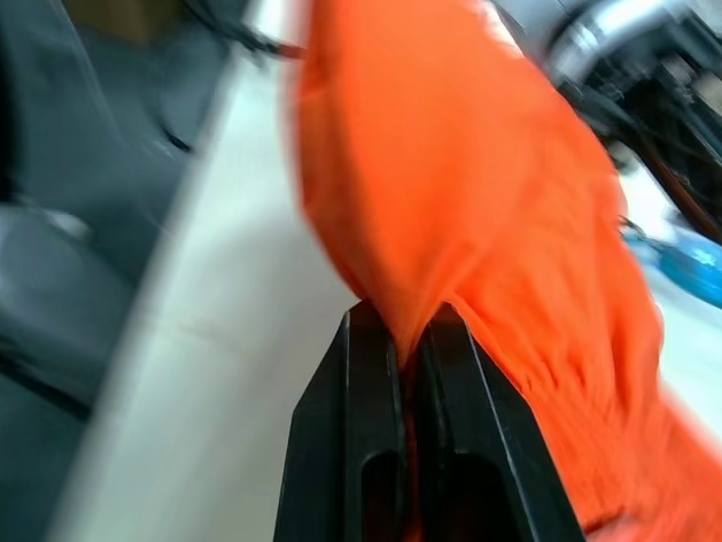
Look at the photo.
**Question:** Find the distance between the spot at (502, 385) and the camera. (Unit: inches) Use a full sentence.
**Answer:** Measured from the camera, the spot at (502, 385) is 2.7in away.

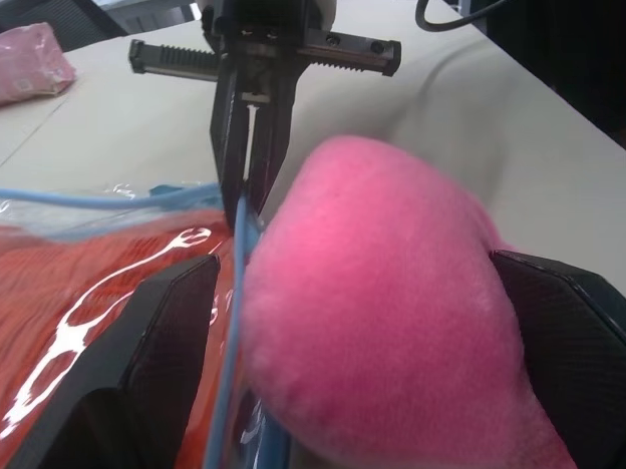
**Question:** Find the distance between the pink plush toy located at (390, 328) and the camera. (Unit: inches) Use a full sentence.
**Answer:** Measured from the camera, the pink plush toy located at (390, 328) is 2.7in away.

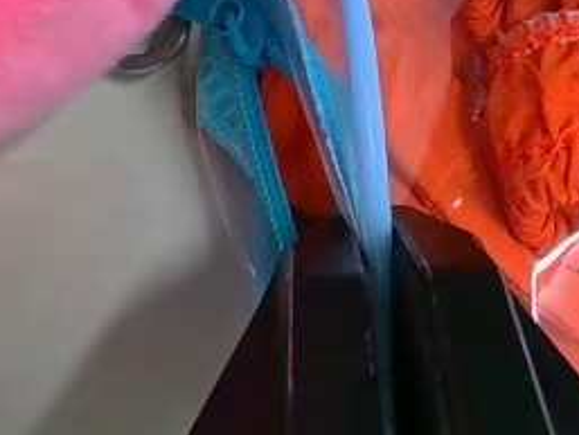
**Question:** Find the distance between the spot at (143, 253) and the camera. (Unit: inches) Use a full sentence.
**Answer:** Measured from the camera, the spot at (143, 253) is 4.3in away.

